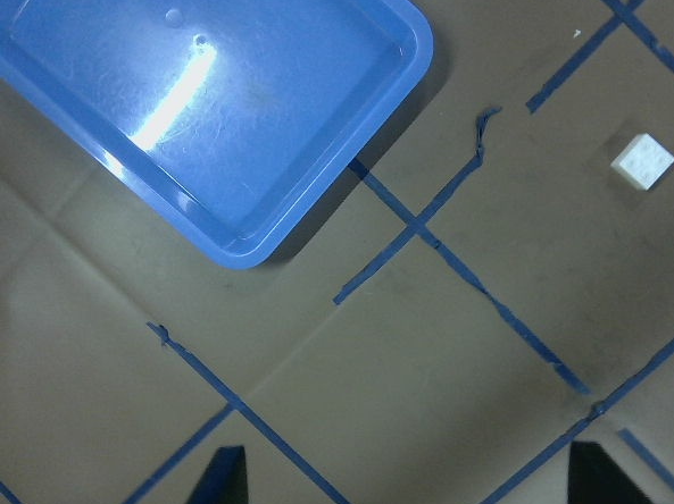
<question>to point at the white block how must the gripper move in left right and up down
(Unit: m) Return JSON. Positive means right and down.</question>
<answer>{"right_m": 0.212, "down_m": -0.112}</answer>
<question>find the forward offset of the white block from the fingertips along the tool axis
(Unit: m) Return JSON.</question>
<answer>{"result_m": 0.280}</answer>
